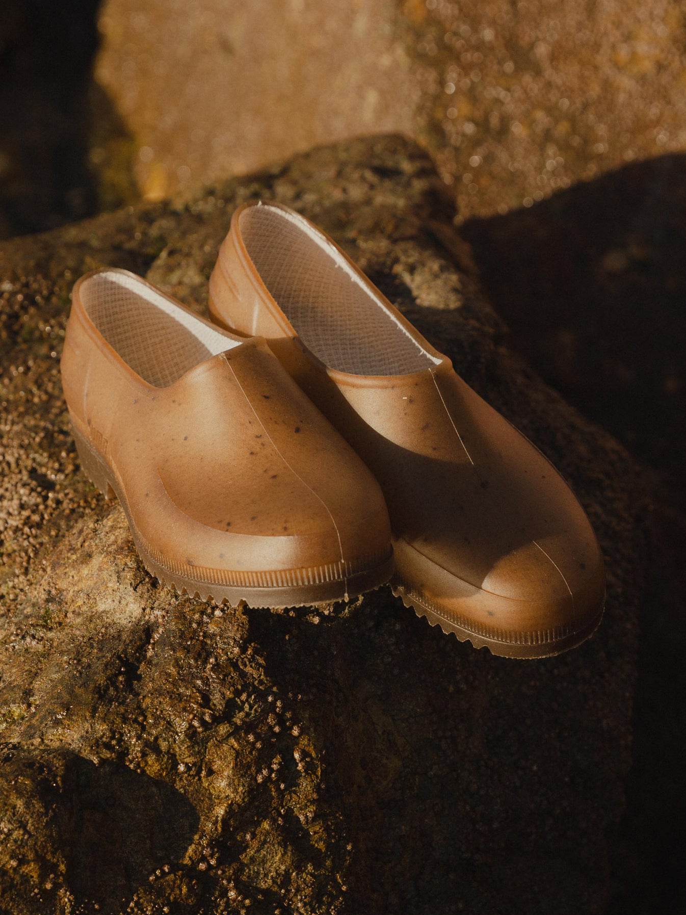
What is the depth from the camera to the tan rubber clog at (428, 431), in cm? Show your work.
Opposite edges: (217, 256), (588, 636)
Physical span across the line of sight ≈ 27.0 cm
Span in pixels = √((588 - 217)² + (636 - 256)²) = 531 px
Focal length ≈ 1970 px
Depth = focal length × physical span / span in pixels = 1970 × 27.0 / 531 = 100.2 cm
